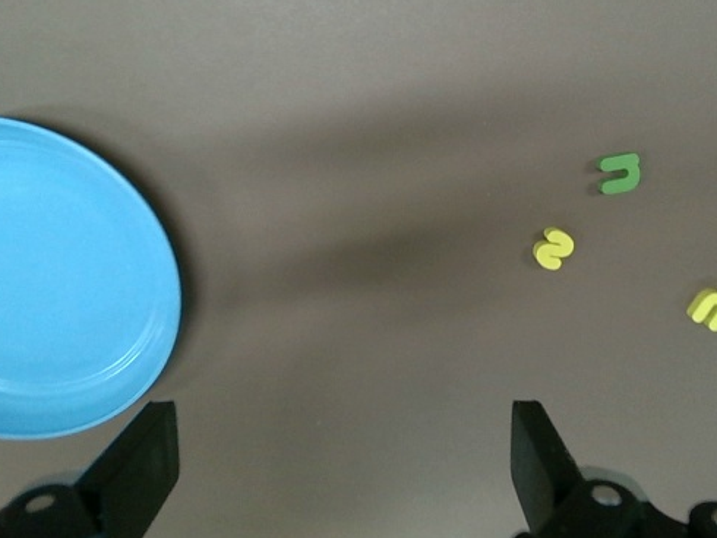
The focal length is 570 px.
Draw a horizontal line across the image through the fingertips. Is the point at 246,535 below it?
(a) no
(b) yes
(b)
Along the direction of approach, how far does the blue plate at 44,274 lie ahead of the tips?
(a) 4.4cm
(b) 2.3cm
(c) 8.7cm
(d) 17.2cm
(d)
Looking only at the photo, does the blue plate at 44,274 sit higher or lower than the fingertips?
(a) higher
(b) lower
(a)
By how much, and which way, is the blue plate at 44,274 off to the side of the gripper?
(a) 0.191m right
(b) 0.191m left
(b)
